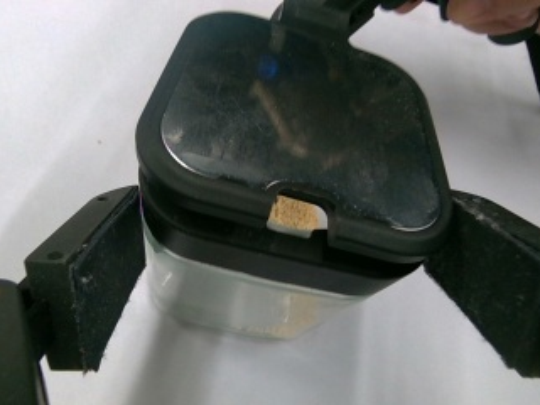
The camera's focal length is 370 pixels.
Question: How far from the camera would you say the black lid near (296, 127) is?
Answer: 0.083 m

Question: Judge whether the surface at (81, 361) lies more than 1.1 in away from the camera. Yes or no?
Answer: Yes

